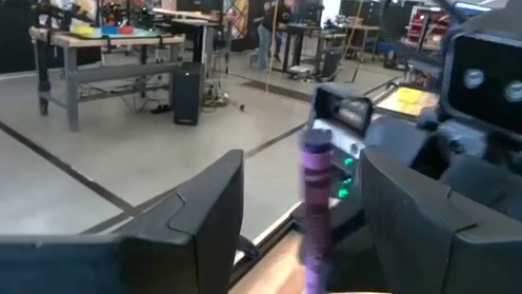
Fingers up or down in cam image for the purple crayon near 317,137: Up
